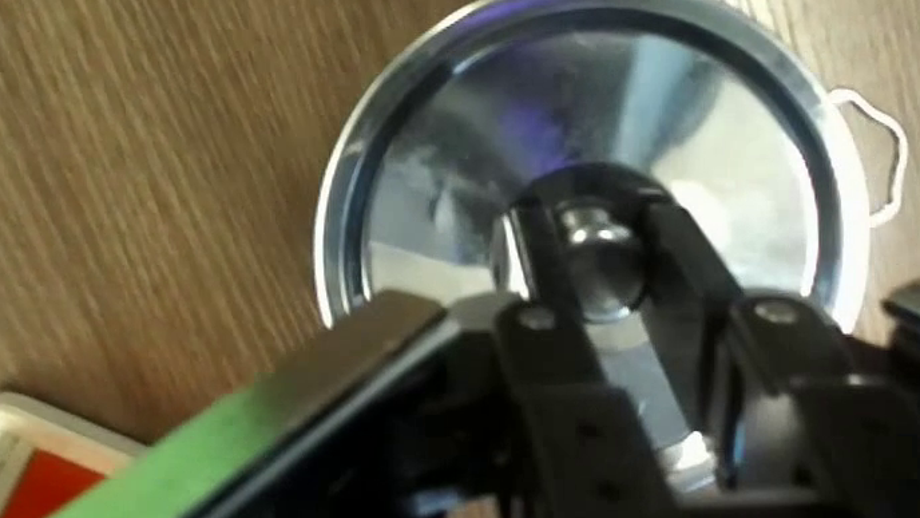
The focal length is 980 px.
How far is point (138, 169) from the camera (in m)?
0.256
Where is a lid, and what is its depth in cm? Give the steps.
Location: (447, 154)
Edge pixels: (336, 149), (855, 152)
Size in pixels = sqrt((855 - 336)**2 + (152 - 149)**2) = 519 px
Real size ~ 9.2 cm
Distance = focal length * real size / size in pixels = 980 * 9.2 / 519 = 17.4 cm
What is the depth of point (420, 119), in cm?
17.3
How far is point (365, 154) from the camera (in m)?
0.174
